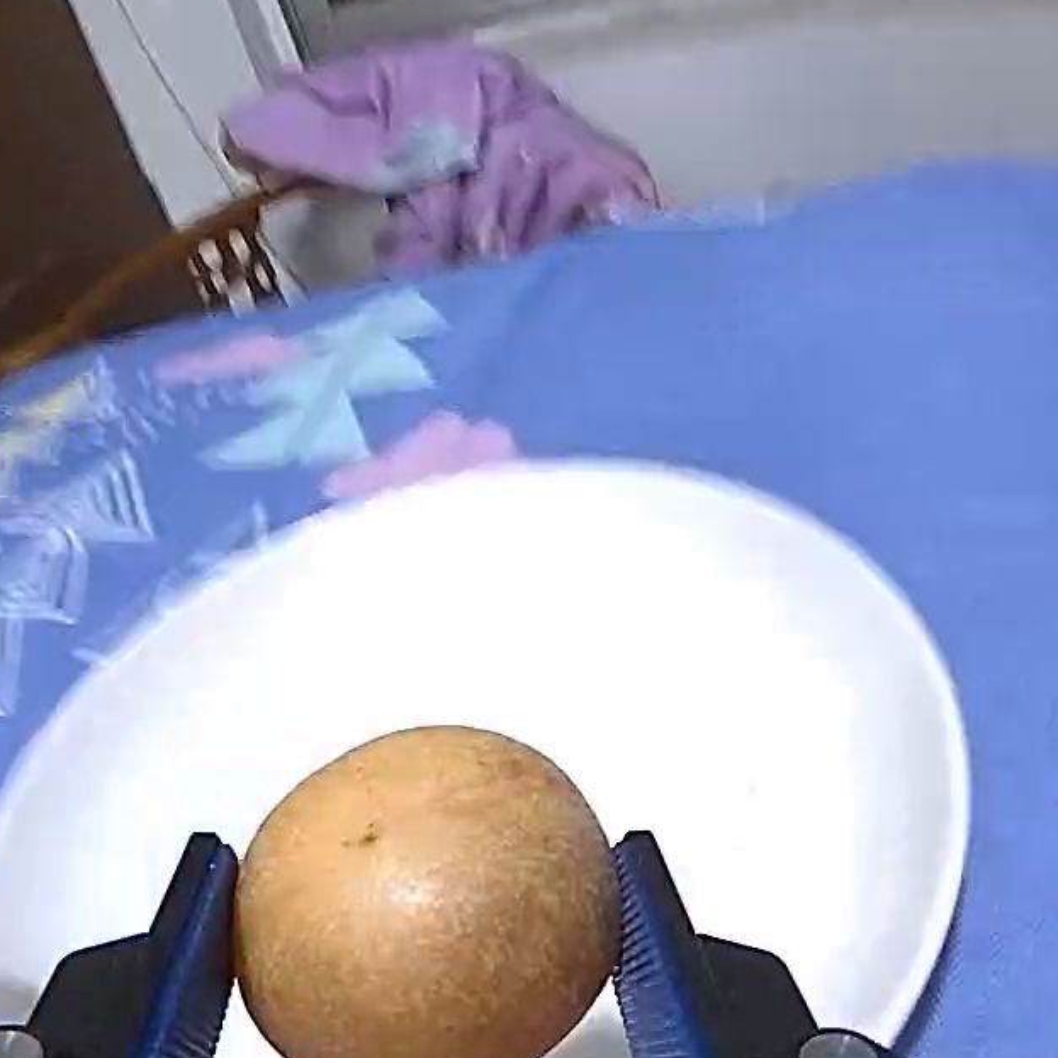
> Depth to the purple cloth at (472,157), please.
97.2 centimetres.
